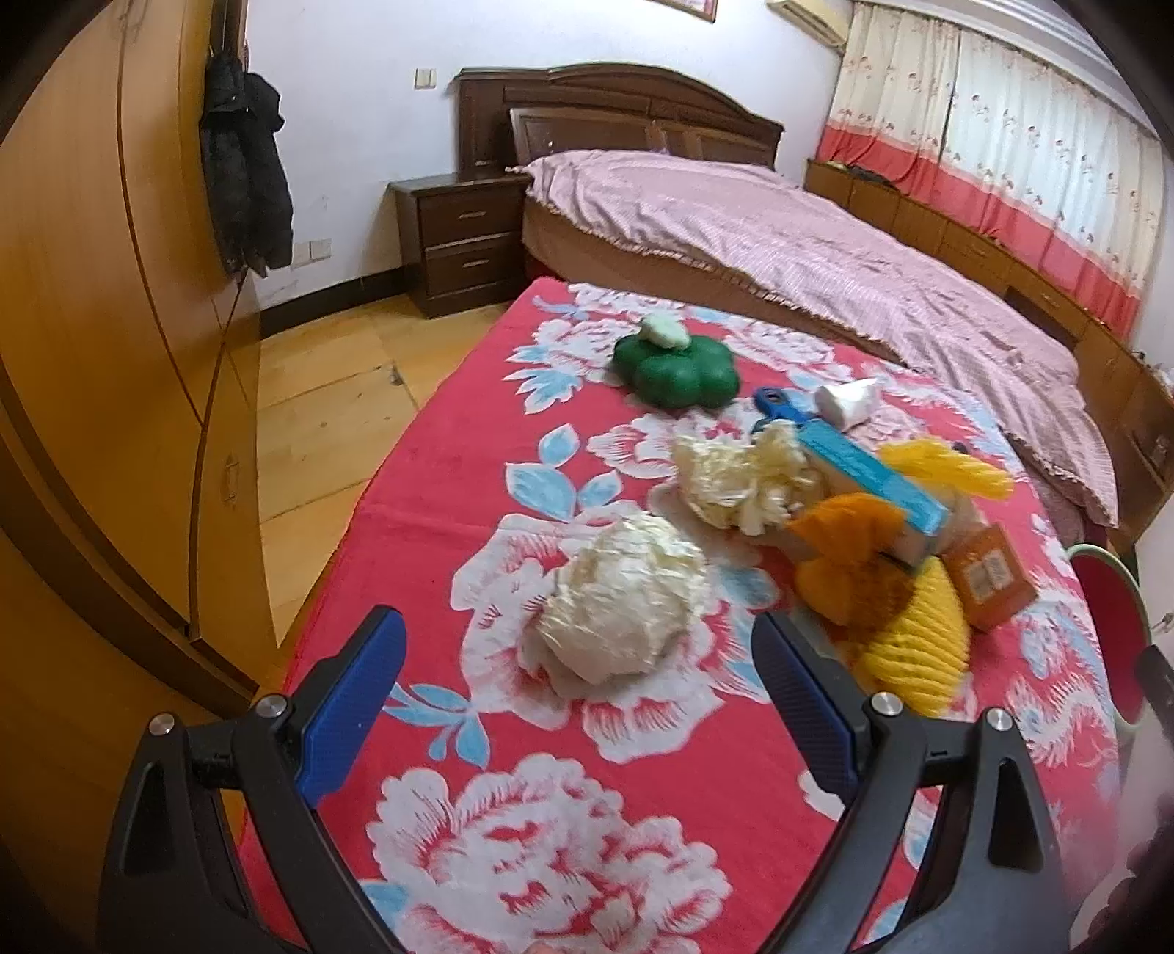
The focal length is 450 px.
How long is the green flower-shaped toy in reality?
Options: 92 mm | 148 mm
92 mm
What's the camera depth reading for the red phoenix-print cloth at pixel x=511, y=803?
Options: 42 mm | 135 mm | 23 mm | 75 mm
135 mm
